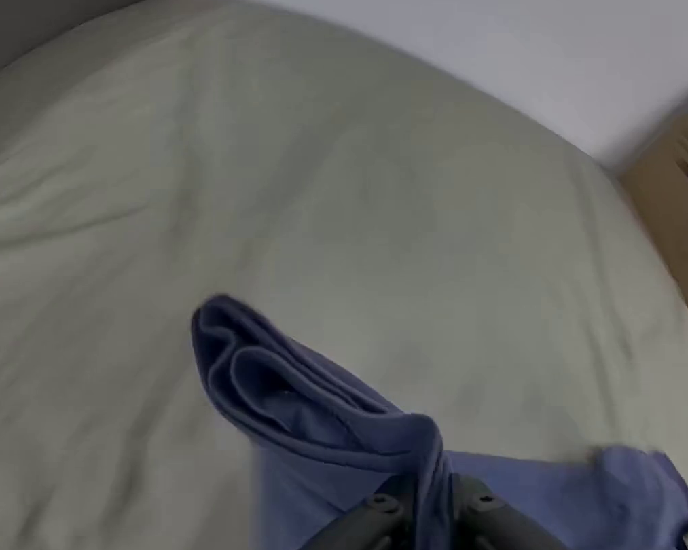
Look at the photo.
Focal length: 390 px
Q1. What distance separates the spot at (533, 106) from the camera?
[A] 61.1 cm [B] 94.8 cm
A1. [B]

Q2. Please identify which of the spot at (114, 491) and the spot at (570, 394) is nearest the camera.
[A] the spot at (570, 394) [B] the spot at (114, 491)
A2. [B]

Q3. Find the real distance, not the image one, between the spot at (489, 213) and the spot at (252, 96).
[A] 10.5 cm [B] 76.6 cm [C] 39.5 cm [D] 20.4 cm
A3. [C]

